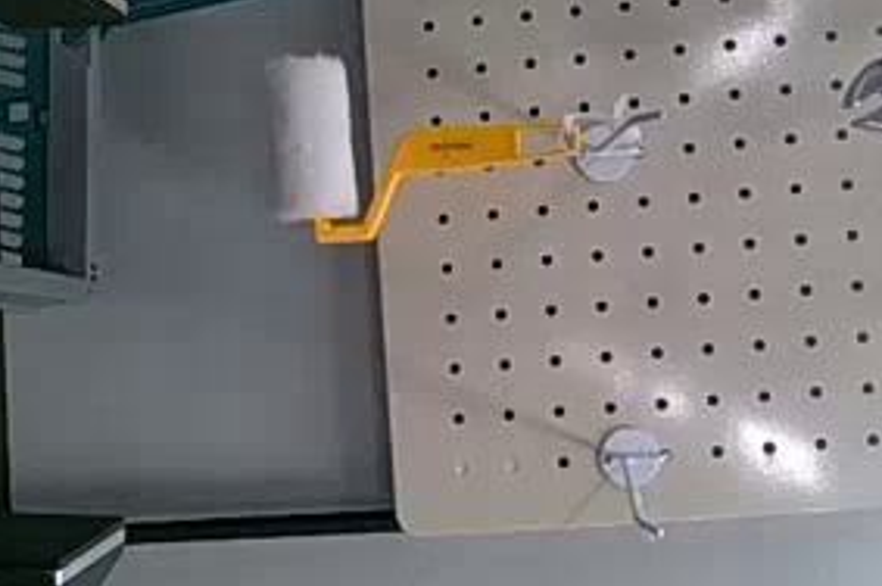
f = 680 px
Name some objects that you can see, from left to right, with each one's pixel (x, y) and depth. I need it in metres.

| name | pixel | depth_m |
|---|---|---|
| yellow paint roller | [306, 95] | 0.291 |
| metal hook | [612, 144] | 0.387 |
| metal hook | [631, 459] | 0.380 |

